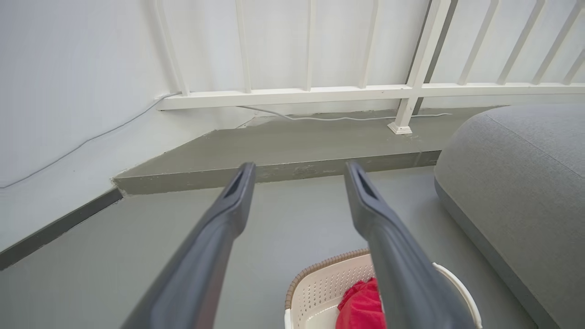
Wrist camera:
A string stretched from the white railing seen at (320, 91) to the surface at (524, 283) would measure 0.665 meters.
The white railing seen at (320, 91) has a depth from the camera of 0.726 meters.
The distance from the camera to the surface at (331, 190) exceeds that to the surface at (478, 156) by 0.244 meters.
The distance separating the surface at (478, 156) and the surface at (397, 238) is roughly 0.570 meters.
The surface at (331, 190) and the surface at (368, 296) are 0.353 meters apart.
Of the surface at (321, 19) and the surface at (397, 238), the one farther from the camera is the surface at (321, 19).
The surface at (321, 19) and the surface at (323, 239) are 0.748 meters apart.
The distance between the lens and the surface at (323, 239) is 0.591 meters.
